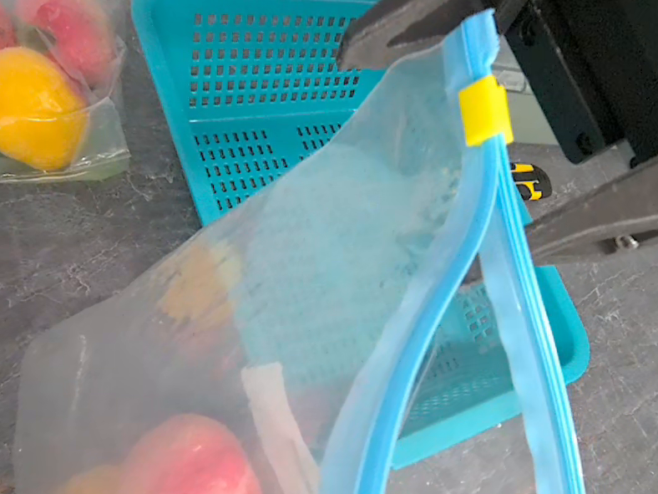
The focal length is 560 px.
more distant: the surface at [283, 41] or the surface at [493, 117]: surface at [283, 41]
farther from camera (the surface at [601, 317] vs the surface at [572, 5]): surface at [601, 317]
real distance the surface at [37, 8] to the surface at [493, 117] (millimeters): 419
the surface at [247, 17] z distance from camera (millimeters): 462
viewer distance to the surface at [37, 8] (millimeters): 441
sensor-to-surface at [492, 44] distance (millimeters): 131
